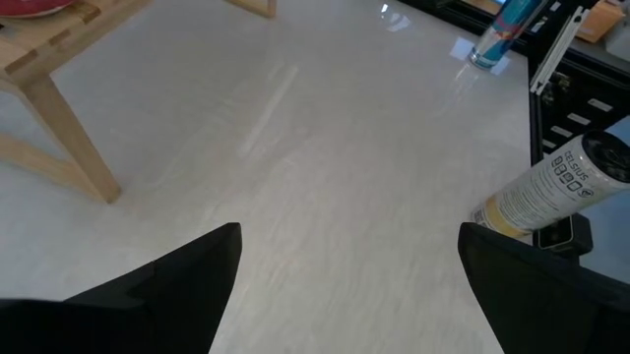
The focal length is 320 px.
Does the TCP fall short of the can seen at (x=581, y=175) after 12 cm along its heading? yes
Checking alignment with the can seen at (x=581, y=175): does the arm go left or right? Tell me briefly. Confirmed: right.
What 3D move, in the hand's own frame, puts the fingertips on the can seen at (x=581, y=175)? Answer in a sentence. Go 21.2 cm right, 3.2 cm down and 15.6 cm forward.
